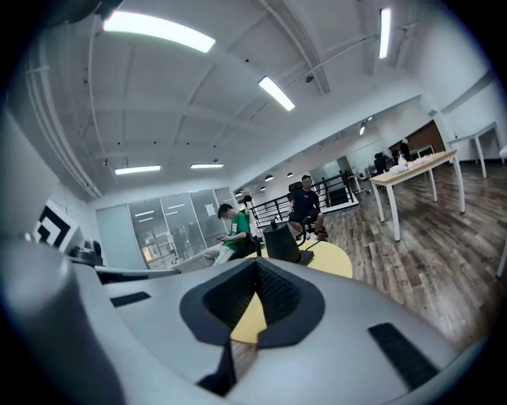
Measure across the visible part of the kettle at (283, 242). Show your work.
Physical size ~ 11.9 cm
Endpoints: (266, 247), (295, 240)
Size in pixels = sqrt((295 - 266)**2 + (247 - 240)**2) = 30 px
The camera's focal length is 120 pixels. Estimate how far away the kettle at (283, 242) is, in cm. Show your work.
Distance = focal length * physical size / size in pixels = 120 * 11.9 / 30 = 47.6 cm
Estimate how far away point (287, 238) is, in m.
0.452
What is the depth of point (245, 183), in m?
5.412
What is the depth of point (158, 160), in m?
3.506
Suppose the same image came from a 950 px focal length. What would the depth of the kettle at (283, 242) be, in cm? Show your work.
Distance = focal length * physical size / size in pixels = 950 * 11.9 / 30 = 376.8 cm
